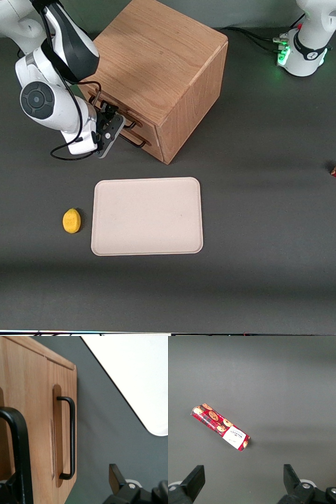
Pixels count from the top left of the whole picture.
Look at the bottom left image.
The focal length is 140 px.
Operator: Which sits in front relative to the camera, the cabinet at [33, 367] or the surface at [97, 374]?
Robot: the cabinet at [33, 367]
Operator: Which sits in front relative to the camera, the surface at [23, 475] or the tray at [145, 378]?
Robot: the surface at [23, 475]
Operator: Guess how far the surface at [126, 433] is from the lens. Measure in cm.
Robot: 35.6 centimetres
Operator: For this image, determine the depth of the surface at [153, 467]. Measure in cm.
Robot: 35.5 centimetres
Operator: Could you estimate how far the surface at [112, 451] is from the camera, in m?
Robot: 0.377 metres
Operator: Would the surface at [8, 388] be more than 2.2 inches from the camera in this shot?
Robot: yes
